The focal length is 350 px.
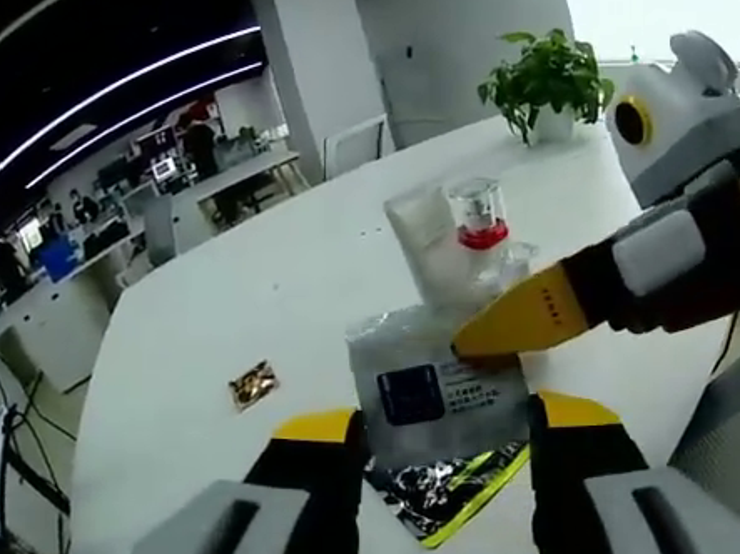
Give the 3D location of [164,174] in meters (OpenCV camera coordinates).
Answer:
(-3.057, -1.349, 4.347)

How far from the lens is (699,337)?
0.226 meters

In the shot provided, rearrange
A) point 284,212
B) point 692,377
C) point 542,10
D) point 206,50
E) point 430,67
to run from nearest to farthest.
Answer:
point 692,377 < point 284,212 < point 542,10 < point 430,67 < point 206,50

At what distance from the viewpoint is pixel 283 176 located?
326.6 cm

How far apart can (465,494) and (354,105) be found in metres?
3.075

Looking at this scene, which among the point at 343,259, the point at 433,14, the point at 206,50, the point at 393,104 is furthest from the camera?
the point at 206,50

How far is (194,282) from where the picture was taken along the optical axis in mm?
795

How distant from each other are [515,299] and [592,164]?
2.451 feet

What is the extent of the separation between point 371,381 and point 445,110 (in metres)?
3.420

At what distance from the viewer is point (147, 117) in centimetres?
414.9

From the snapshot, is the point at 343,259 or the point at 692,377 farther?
the point at 343,259

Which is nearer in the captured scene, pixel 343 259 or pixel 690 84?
pixel 690 84

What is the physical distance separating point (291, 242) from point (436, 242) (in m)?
0.582

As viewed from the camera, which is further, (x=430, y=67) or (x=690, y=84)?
(x=430, y=67)

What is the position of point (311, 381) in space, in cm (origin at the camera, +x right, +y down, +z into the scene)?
(-7.1, 12.1, 39.6)

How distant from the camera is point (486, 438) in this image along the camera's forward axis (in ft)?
0.363

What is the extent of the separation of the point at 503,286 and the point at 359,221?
1.832ft

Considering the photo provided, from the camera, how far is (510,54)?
2.166 metres

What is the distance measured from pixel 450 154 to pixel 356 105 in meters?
2.128

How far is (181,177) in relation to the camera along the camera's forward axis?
4.477 m

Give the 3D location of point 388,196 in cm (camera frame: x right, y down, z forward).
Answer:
(4.4, -20.2, 86.6)

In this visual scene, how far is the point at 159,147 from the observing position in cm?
421.0

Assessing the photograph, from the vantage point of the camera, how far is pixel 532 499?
200mm
